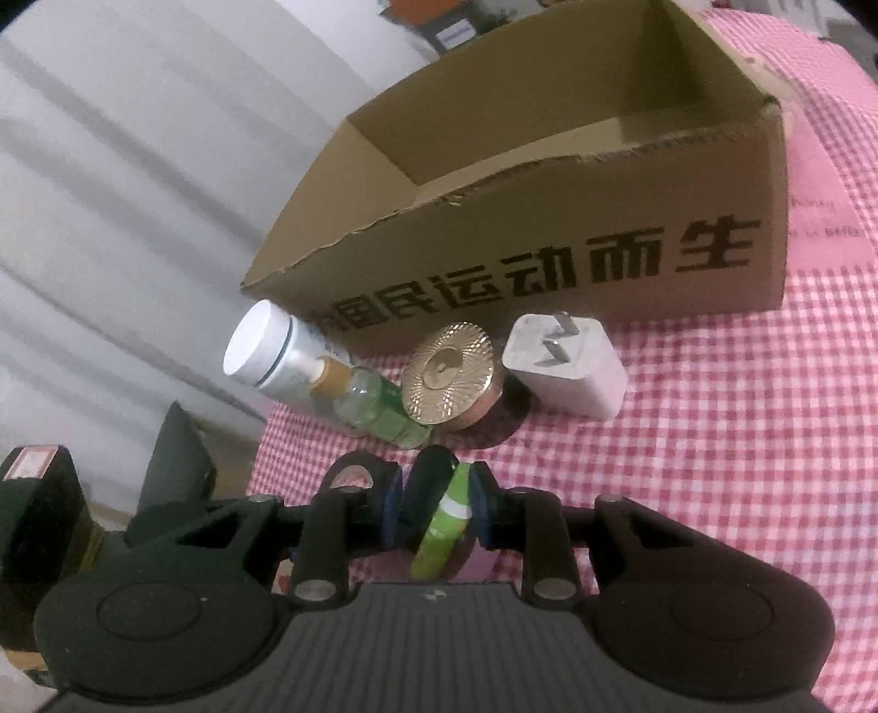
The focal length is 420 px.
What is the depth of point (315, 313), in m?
0.262
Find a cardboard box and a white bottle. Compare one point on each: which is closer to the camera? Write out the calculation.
Cardboard box: at (592, 159), depth ≈ 11.1 cm
White bottle: at (269, 338), depth ≈ 21.3 cm
Depths: 11.1 < 21.3
Closer to the camera: cardboard box
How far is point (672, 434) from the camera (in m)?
0.159
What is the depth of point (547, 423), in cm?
20.0
